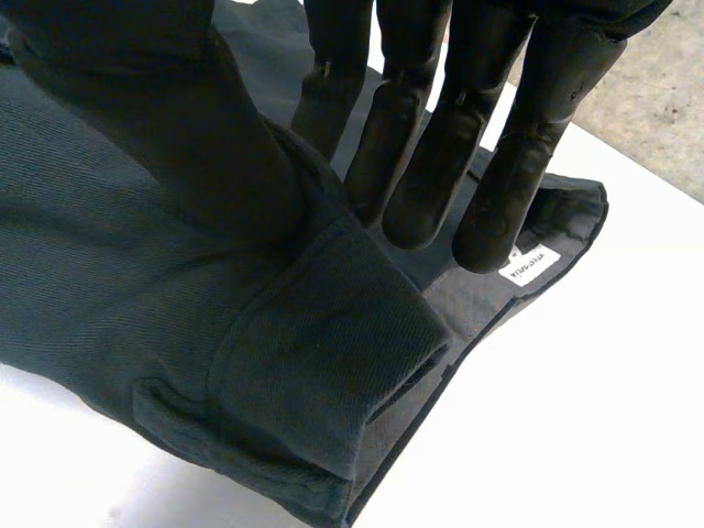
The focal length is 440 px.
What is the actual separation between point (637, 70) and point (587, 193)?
432 mm

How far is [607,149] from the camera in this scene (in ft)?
2.05

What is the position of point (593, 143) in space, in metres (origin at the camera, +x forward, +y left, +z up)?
(0.621, -0.354, 0.169)

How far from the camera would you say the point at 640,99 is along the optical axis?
0.60m

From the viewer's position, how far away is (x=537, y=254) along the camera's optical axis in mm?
289

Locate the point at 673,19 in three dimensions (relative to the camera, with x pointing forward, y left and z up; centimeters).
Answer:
(54.9, -41.5, 30.8)

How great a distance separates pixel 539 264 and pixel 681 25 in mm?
500

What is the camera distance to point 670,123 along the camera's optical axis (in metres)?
0.58

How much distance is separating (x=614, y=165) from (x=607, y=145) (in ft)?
0.22

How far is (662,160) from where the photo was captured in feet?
1.98

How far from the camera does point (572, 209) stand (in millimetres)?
303

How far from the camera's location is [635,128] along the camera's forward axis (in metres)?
0.61

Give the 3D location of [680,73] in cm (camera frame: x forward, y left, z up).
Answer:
(56.2, -43.4, 24.5)

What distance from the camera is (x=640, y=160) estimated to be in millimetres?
620

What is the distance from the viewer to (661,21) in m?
0.56
